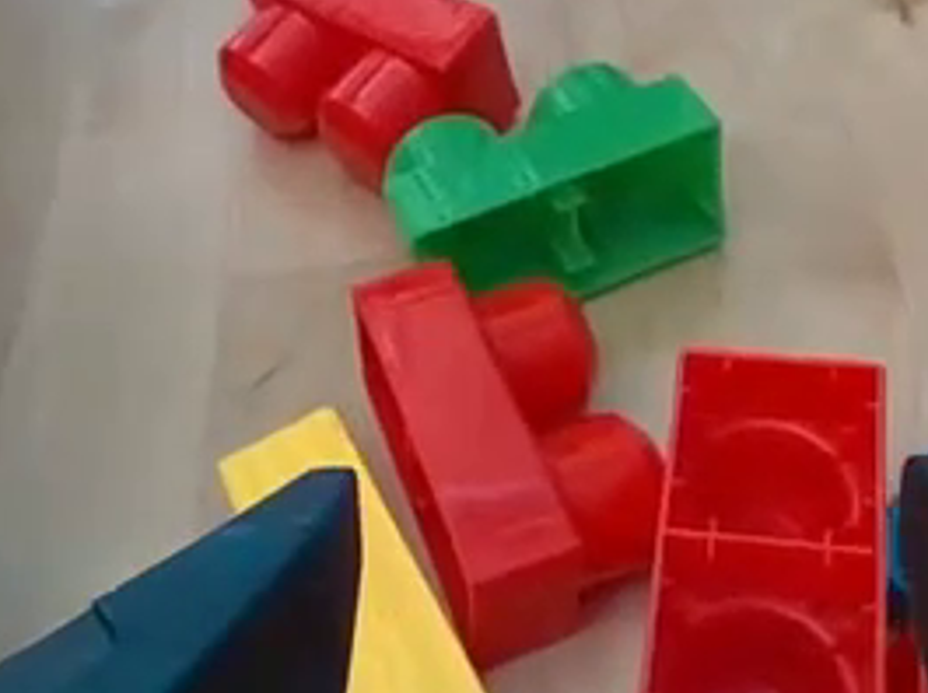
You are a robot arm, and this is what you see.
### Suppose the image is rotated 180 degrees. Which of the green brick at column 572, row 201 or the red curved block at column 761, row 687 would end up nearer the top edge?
the red curved block

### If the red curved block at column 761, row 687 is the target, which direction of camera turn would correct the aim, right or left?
right

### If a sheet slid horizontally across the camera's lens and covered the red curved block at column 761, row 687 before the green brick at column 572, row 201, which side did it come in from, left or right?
right

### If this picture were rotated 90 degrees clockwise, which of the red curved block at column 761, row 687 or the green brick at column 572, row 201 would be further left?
the red curved block

